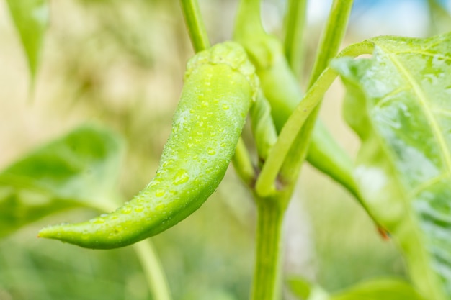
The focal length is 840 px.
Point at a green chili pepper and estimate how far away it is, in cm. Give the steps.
Pixel: (181, 154)
Opposite edges: (110, 247), (248, 63)
Apparent size = √((248 − 110)² + (247 − 63)²) = 230 px
True size ≈ 6.3 cm
Distance = focal length × true size / apparent size = 840 × 6.3 / 230 = 23.0 cm
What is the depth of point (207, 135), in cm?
23.3
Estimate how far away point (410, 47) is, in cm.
22.2
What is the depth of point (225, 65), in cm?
26.3
